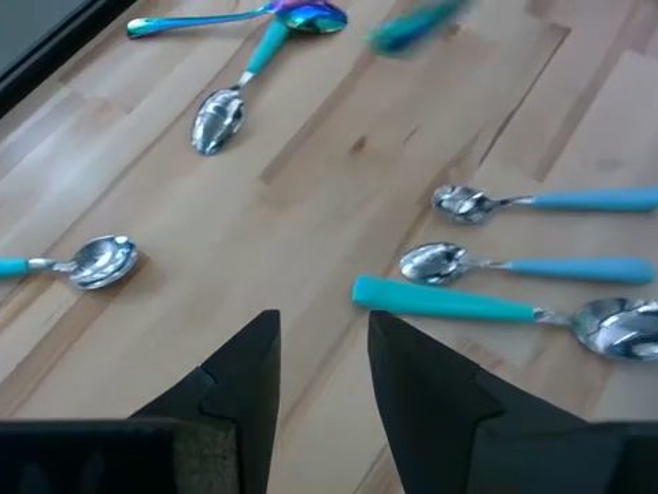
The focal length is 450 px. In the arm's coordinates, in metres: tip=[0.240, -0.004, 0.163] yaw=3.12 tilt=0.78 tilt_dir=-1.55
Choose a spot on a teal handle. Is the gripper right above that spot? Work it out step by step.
Teal handle: at (380, 294)
Where the gripper would land: (316, 405)
Offset right in the picture ≈ 0.043 m
Offset up in the picture ≈ 0.066 m
Picture right, in the arm's axes = (cos(yaw), sin(yaw)) = (cos(3.12), sin(3.12)) = (-1.000, 0.022)
Picture up, in the arm's axes = (-sin(yaw), cos(yaw)) = (-0.022, -1.000)
Move = offset right × picture right + offset up × picture up = 0.043 × (-1.000, 0.022) + 0.066 × (-0.022, -1.000) = (-0.044, -0.065) m
New position = tip + move = (0.240, -0.004) + (-0.044, -0.065) = (0.196, -0.069) m
Length of the move = √((-0.044)² + (-0.065)²) = 0.078 m
Lined up (within 0.02 m)? 0.078 ≥ 0.02, so no
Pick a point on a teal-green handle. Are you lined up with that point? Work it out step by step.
Teal-green handle: at (276, 34)
Where the gripper would land: (316, 405)
Offset right in the picture ≈ -0.025 m
Offset up in the picture ≈ 0.306 m
Picture right, in the arm's axes = (cos(yaw), sin(yaw)) = (cos(3.12), sin(3.12)) = (-1.000, 0.022)
Picture up, in the arm's axes = (-sin(yaw), cos(yaw)) = (-0.022, -1.000)
Move = offset right × picture right + offset up × picture up = -0.025 × (-1.000, 0.022) + 0.306 × (-0.022, -1.000) = (0.018, -0.307) m
New position = tip + move = (0.240, -0.004) + (0.018, -0.307) = (0.258, -0.311) m
Length of the move = √(0.018² + (-0.307)²) = 0.308 m
Lined up (within 0.02 m)? 0.308 ≥ 0.02, so no
